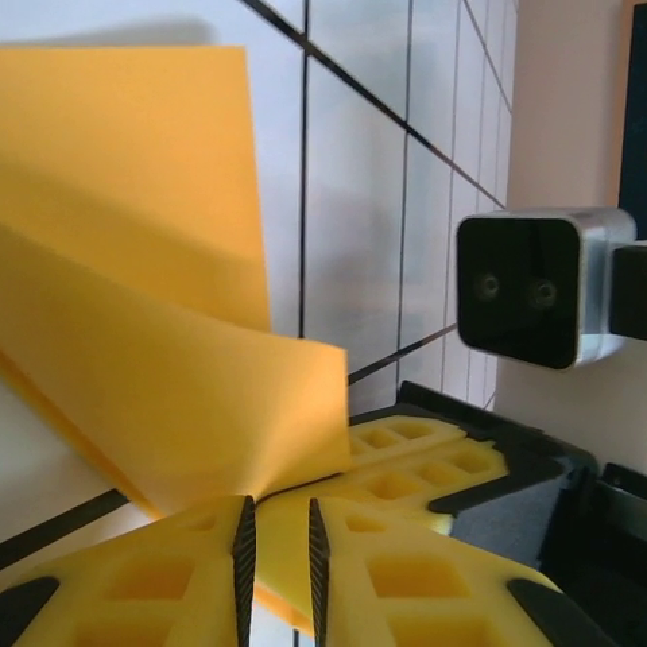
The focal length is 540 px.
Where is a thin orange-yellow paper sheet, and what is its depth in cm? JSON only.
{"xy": [59, 196], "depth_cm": 7.8}
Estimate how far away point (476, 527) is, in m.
0.107
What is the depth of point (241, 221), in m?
0.117
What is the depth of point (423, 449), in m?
0.134
